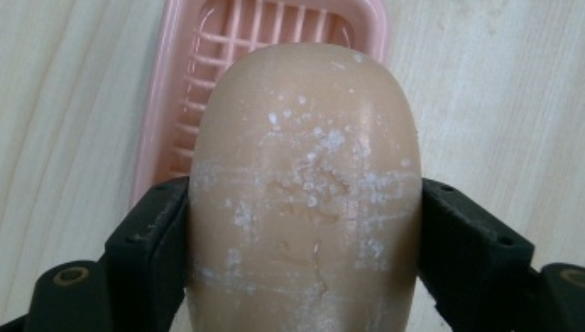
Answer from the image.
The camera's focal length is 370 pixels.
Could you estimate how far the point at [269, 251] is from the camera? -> 7.3 cm
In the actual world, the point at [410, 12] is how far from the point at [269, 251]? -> 14.5 cm
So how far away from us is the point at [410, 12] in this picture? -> 17.4 cm
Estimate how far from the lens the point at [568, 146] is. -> 17.6 cm
